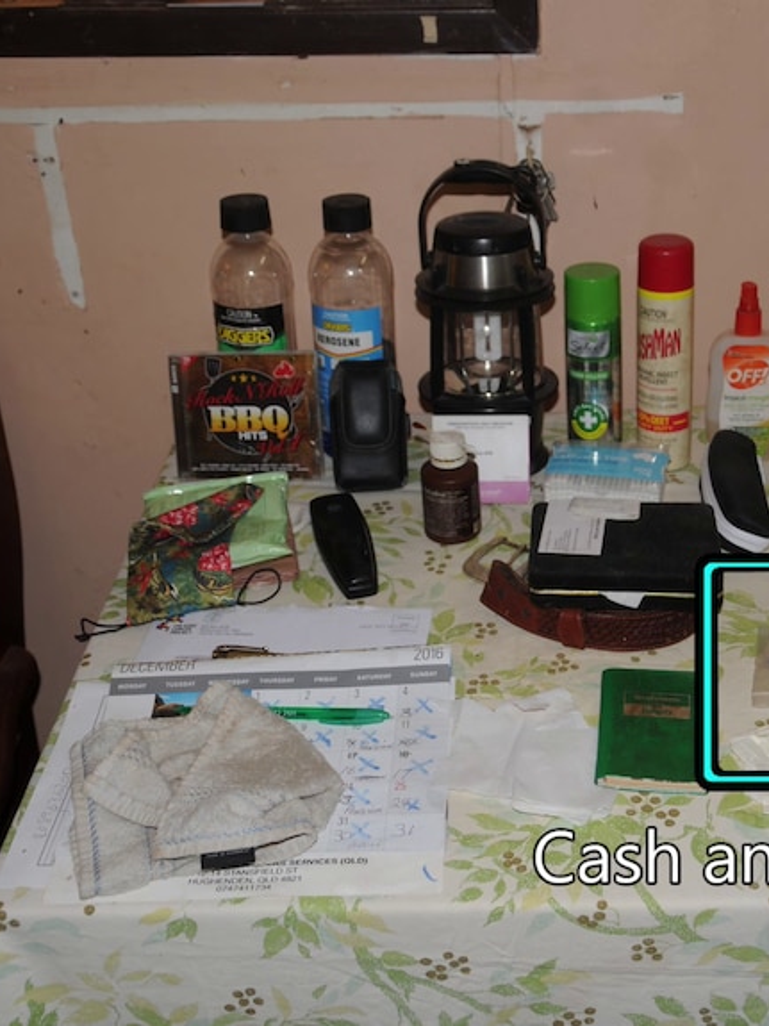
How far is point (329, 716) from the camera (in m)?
1.02
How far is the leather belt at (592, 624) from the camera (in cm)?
108.7
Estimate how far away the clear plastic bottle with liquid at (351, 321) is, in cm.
137.5
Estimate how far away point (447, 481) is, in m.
1.22
